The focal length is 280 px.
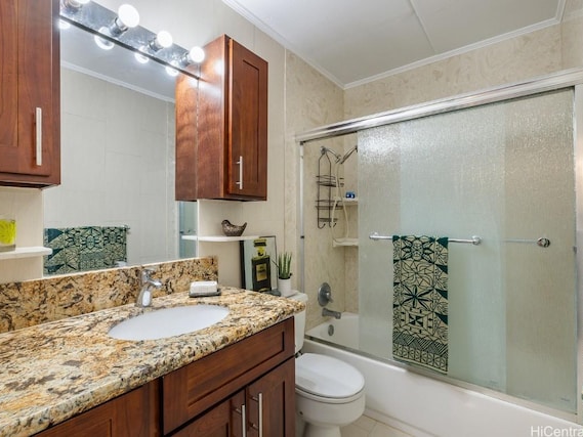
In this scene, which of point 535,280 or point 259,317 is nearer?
point 259,317

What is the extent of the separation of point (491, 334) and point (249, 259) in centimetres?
136

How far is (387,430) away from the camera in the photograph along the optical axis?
65.4 inches

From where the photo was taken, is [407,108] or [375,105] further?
[375,105]

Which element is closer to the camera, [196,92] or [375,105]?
[196,92]

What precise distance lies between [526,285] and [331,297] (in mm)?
1339

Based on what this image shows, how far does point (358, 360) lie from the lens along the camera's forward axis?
5.94 ft

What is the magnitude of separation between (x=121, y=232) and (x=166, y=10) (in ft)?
3.55

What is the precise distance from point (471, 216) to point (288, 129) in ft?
4.29

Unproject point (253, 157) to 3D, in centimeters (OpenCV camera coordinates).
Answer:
(-20, -33, 151)

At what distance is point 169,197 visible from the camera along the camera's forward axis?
1369mm

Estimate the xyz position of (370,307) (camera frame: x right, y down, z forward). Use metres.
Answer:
(0.52, 0.59, 1.90)

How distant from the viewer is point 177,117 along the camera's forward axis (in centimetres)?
140

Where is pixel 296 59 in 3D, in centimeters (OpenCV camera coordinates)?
(4, -121, 218)

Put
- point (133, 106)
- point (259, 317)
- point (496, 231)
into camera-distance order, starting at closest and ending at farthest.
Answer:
point (259, 317) < point (133, 106) < point (496, 231)

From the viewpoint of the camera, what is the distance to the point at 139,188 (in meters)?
1.26

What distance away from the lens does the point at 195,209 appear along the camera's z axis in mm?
1477

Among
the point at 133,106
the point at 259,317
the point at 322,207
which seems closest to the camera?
the point at 259,317

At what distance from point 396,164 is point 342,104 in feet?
4.12

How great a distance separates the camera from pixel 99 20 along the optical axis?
1.10m

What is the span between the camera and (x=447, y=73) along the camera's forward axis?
228 centimetres

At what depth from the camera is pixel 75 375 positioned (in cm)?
62

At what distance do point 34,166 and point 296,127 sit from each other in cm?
170
